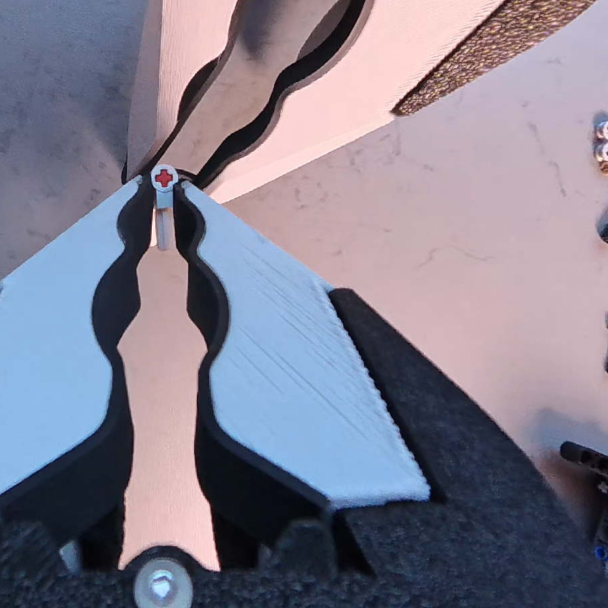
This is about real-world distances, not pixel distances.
| point-to-point distance pixel (125, 507)–pixel (121, 468) | 13.2 centimetres |
| estimated depth of pixel (458, 461) | 7.8 centimetres |
| pixel (526, 295) depth estimate | 24.2 centimetres |
| pixel (125, 507) z-depth | 19.3 centimetres |
| distance pixel (244, 258) to pixel (72, 310) | 3.5 centimetres |
| camera range to pixel (121, 468) | 7.7 centimetres |
| pixel (447, 396) to pixel (526, 295) straight line | 16.9 centimetres |
